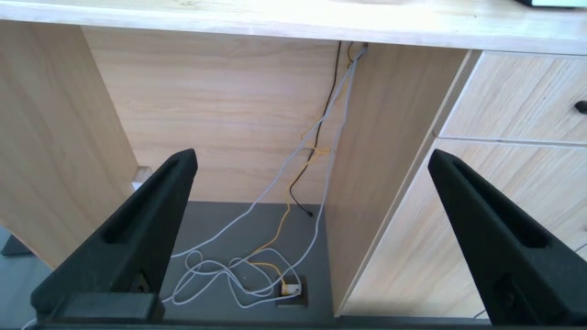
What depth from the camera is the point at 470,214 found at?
0.330 ft

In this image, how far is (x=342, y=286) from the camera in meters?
0.944

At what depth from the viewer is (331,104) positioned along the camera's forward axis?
0.958m

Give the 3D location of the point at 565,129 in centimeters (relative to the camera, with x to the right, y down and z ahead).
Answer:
(34.2, -5.4, 39.1)

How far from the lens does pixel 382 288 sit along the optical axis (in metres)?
0.802

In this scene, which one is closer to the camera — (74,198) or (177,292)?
(74,198)

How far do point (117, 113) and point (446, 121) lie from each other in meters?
0.992

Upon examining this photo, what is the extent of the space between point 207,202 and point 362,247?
30.84 inches

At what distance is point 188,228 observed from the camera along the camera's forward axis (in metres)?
1.235

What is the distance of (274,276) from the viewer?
113.3cm

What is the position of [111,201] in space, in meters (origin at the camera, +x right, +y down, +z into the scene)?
(-0.588, 0.093, 0.985)

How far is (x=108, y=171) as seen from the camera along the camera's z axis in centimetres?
95.9

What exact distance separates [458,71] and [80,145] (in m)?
0.894

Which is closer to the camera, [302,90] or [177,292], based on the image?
[302,90]

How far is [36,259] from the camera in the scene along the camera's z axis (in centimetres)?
114.5

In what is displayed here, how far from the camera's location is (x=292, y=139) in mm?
1079

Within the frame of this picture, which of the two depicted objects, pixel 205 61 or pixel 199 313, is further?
pixel 199 313

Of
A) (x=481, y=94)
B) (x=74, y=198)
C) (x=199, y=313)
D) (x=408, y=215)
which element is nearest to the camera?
(x=481, y=94)

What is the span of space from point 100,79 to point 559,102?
1055 mm

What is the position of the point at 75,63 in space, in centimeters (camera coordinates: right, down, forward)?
(-56.9, -28.3, 79.5)

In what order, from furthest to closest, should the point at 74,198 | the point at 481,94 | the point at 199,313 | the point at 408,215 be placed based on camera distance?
the point at 199,313 > the point at 74,198 > the point at 408,215 > the point at 481,94

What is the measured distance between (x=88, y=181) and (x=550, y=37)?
39.84 inches

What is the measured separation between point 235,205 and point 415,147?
0.952m
